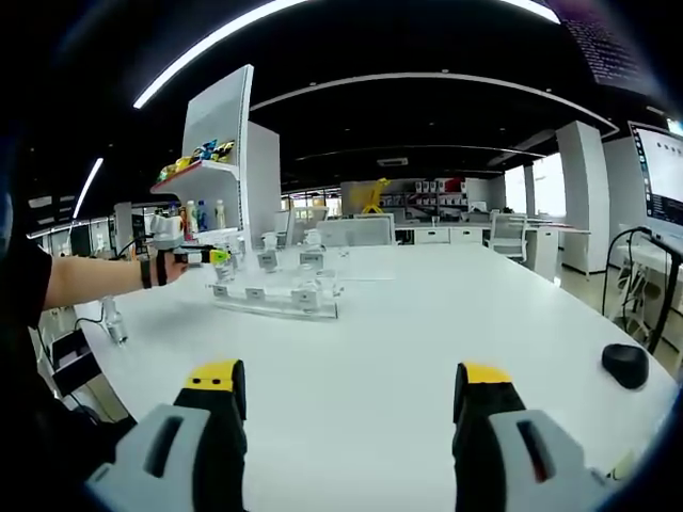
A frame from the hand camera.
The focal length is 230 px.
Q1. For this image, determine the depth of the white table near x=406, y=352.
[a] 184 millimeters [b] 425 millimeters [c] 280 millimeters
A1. [c] 280 millimeters

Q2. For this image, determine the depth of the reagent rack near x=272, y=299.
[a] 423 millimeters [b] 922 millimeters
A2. [a] 423 millimeters

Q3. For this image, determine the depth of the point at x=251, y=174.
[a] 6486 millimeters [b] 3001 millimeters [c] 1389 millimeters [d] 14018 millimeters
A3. [b] 3001 millimeters

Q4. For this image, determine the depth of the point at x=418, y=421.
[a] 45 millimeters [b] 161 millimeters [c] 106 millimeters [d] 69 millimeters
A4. [b] 161 millimeters

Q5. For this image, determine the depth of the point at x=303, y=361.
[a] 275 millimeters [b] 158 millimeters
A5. [a] 275 millimeters

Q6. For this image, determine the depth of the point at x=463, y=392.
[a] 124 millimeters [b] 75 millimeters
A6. [b] 75 millimeters

